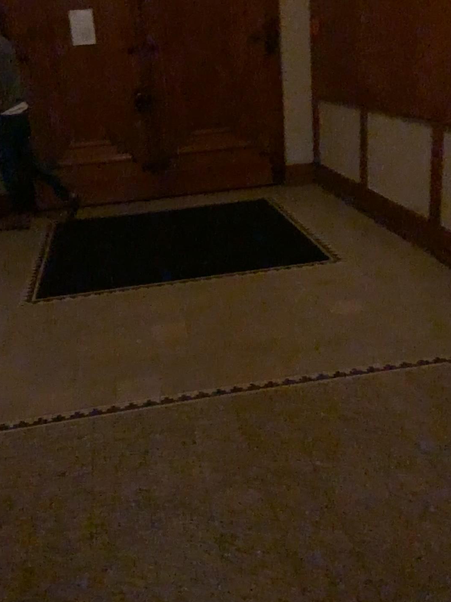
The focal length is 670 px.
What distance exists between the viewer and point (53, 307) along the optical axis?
4.13 meters

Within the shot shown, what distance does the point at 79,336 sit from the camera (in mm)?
3724

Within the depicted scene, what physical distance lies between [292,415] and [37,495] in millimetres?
1042

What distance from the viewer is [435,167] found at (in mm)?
4267

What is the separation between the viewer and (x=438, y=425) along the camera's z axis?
2.66m

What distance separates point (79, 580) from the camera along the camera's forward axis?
2.04m

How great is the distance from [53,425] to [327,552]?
133cm

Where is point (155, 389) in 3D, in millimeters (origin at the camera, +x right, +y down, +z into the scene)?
(-321, 407, 3102)

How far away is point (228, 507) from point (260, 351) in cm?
118

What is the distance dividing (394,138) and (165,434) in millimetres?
3049

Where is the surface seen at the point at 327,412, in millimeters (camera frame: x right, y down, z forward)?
(419, 457, 2807)

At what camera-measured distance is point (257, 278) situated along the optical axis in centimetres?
433

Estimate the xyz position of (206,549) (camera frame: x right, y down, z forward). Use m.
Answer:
(-0.06, 0.77, 2.12)

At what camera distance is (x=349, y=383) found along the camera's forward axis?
3012 mm

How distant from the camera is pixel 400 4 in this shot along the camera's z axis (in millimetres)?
4380

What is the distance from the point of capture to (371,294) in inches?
156
